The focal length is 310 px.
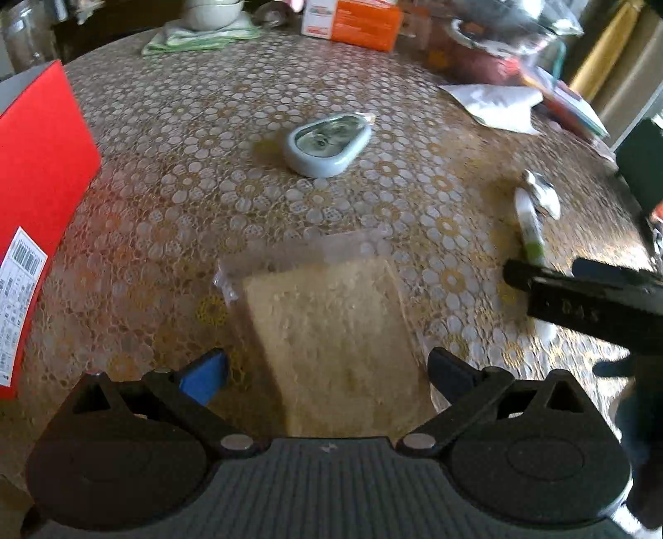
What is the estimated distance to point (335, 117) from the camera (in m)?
0.237

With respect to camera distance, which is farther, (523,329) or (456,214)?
(456,214)

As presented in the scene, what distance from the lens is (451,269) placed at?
205 mm

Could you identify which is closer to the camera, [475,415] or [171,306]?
[475,415]

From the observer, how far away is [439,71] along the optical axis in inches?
14.08

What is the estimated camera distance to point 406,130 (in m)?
0.270

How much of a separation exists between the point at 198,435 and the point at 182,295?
123 millimetres

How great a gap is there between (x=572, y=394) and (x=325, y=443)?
0.248 ft

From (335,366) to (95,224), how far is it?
199 millimetres

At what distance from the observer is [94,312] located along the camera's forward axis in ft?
0.508

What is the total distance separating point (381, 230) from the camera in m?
0.210

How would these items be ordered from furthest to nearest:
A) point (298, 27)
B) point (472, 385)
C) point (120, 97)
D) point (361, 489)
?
point (298, 27), point (120, 97), point (472, 385), point (361, 489)

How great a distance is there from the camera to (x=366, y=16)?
1.008ft

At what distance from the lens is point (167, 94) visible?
10.12 inches

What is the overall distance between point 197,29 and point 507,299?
1.663 ft

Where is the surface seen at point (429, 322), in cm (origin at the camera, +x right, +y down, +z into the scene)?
(6.3, 2.9, 18.5)

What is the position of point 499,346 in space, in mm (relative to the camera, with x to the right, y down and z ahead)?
(117, 47, 184)
